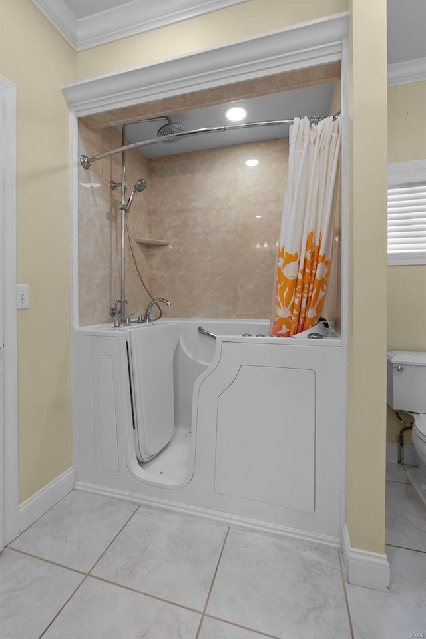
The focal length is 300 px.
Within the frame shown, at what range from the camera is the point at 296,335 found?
133 centimetres

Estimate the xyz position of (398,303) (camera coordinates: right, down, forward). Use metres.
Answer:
(1.17, -0.10, 1.87)

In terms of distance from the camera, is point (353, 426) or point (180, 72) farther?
point (180, 72)

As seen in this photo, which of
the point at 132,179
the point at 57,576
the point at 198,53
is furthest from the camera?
the point at 132,179

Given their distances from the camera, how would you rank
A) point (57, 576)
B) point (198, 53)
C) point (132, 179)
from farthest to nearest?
1. point (132, 179)
2. point (198, 53)
3. point (57, 576)

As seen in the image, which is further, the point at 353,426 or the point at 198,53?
the point at 198,53

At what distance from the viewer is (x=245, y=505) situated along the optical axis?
1339 mm

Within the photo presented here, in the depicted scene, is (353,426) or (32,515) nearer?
(353,426)

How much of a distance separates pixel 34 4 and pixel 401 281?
239 cm

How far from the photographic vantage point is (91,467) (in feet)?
5.30

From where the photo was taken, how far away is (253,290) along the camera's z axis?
232 cm

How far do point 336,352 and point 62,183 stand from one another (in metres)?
1.59

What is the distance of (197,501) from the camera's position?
141 cm

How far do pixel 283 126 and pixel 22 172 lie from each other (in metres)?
1.77

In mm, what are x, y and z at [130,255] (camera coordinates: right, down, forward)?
(-633, -486, 2273)

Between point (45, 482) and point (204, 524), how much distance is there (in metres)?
0.80

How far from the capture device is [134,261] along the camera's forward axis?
2.30 metres

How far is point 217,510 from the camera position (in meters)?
1.38

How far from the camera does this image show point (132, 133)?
2.25m

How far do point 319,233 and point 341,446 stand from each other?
911 millimetres

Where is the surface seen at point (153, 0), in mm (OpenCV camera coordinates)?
(-289, -1546, 1441)

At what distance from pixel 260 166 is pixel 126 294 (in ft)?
4.70

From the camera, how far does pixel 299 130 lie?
4.52 feet
